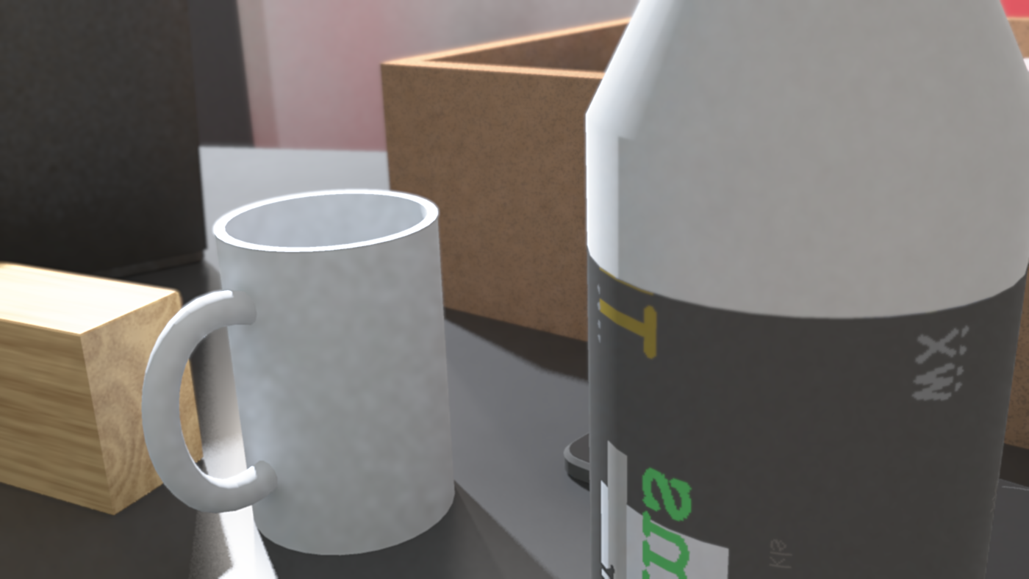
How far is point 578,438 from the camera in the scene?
372 mm

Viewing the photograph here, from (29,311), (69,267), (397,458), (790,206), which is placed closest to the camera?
(790,206)

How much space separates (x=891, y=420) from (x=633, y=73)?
0.201 feet

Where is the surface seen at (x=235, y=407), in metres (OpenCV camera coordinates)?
(-0.114, 0.048, 0.424)

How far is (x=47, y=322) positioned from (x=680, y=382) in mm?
254

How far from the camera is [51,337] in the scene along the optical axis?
33.2cm

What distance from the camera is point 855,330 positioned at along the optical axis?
0.140 m

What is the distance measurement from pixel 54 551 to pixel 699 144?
0.275 m

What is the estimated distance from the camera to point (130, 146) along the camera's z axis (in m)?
0.556

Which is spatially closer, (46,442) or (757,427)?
(757,427)

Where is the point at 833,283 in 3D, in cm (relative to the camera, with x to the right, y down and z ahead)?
(4.2, -0.1, 13.8)

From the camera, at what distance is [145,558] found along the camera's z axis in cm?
32.4

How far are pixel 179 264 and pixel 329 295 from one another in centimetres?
33.9

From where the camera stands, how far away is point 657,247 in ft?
0.488

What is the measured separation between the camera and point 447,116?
1.604ft

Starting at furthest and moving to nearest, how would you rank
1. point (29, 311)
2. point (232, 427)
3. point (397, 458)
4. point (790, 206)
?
point (232, 427)
point (29, 311)
point (397, 458)
point (790, 206)

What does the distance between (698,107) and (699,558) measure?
0.069 m

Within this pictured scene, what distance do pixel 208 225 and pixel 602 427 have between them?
562mm

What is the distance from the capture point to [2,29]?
1.630ft

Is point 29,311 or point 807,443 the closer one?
point 807,443

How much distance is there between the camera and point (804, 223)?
0.447ft

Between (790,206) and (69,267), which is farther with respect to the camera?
(69,267)

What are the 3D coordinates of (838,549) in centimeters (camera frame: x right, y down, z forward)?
(4.7, 3.8, 15.2)
